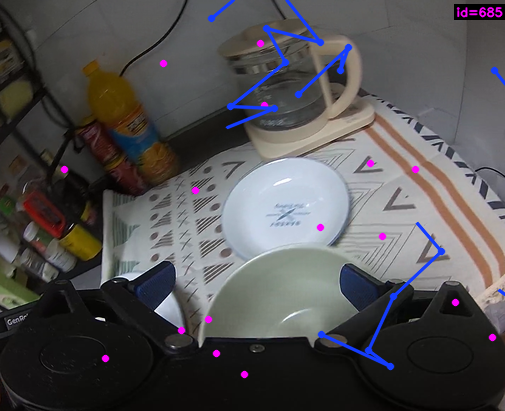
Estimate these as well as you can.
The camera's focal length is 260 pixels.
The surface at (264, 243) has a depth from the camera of 350mm.
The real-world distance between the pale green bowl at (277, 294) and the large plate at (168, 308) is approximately 171mm.
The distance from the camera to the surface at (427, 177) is 319mm.
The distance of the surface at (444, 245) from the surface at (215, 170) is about 392mm.
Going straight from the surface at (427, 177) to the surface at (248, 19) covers 421mm.
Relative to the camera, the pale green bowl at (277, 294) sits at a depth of 236mm.
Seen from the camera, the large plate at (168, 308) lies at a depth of 323mm.
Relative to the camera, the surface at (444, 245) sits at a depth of 260mm.
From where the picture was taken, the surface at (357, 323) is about 64mm away.
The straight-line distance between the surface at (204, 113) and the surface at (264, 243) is 331mm.
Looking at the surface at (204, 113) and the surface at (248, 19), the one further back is the surface at (204, 113).
